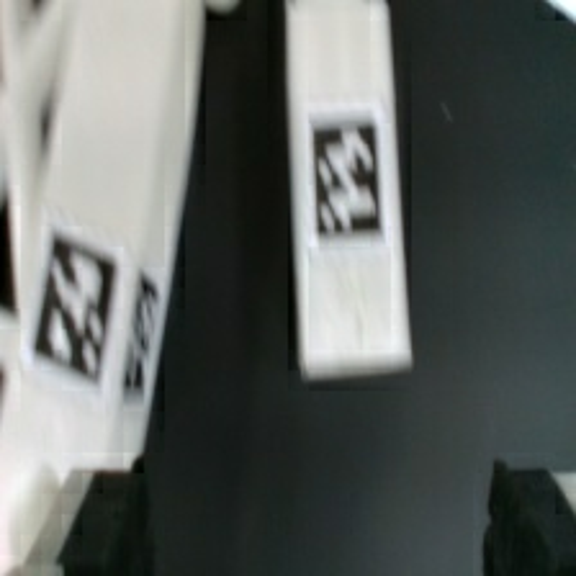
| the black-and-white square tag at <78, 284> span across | 0.7 inches. |
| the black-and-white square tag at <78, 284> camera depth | 4.5 inches. |
